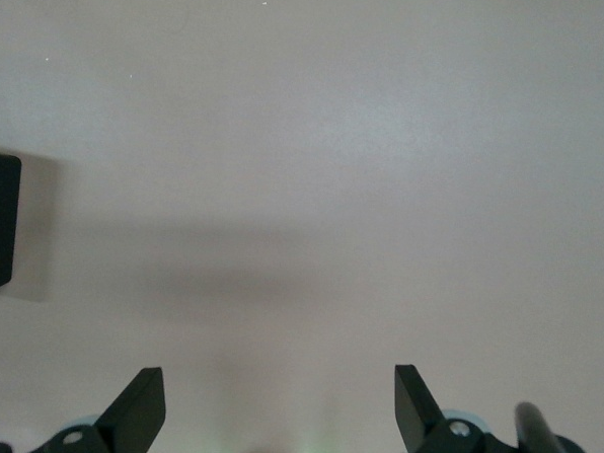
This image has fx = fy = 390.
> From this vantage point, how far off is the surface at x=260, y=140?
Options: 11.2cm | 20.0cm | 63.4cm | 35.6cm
63.4cm
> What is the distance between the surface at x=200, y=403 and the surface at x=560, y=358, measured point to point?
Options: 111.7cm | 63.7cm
63.7cm
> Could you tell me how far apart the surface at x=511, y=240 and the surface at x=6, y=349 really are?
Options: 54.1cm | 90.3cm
90.3cm
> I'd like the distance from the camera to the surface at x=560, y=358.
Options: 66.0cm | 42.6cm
66.0cm
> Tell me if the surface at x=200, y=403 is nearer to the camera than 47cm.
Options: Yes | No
No
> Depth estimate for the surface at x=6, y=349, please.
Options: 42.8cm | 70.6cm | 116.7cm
70.6cm
